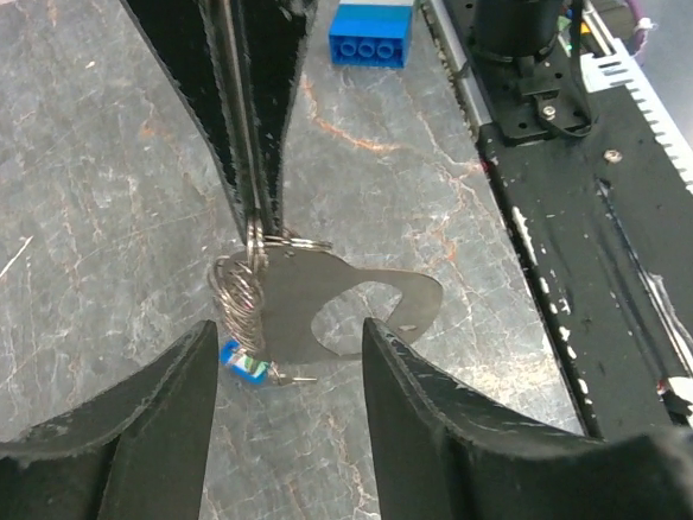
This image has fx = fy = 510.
Which one is less deep in the scene, the spot at (14, 312) or the spot at (311, 519)? the spot at (311, 519)
Which one is less deep in the scene, the spot at (542, 273) or the spot at (650, 83)? the spot at (542, 273)
Which one is less deep in the scene, the spot at (587, 230) or the spot at (432, 399)? the spot at (432, 399)
Is the spot at (571, 418) less than 68 centimetres from the camera? (Y/N) Y
Give me the direct distance from the spot at (650, 83) to the spot at (432, 399). 41.5 centimetres
For the log: distance between the spot at (587, 230) and the spot at (542, 273)? 4.5 centimetres
